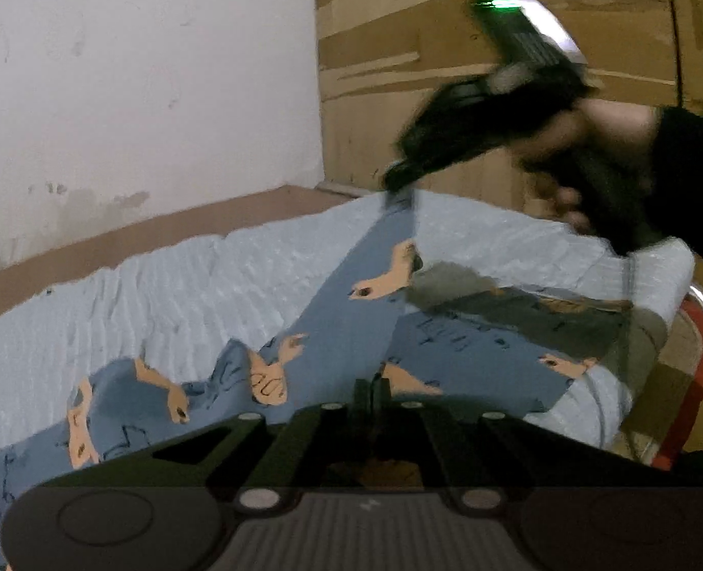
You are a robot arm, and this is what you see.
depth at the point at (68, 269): 81.3 cm
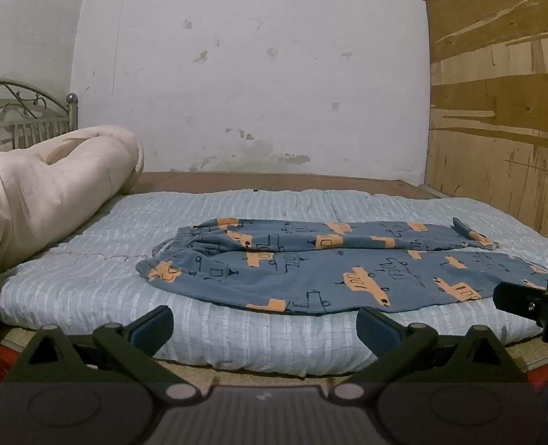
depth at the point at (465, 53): 102.7 cm
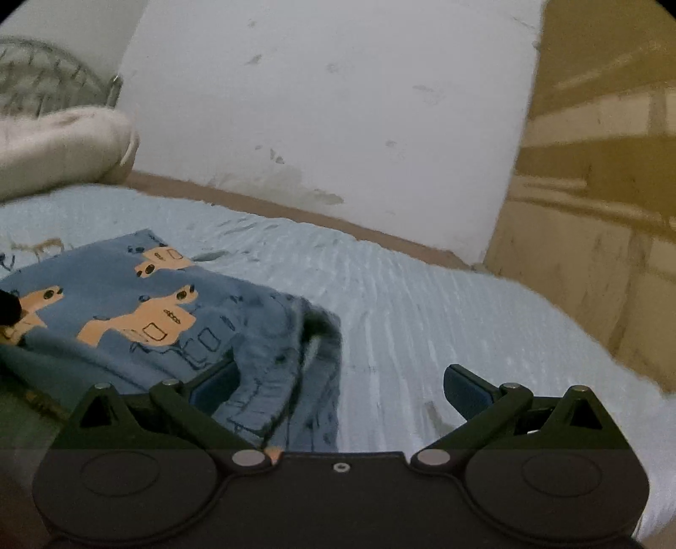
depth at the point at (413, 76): 123.1 cm
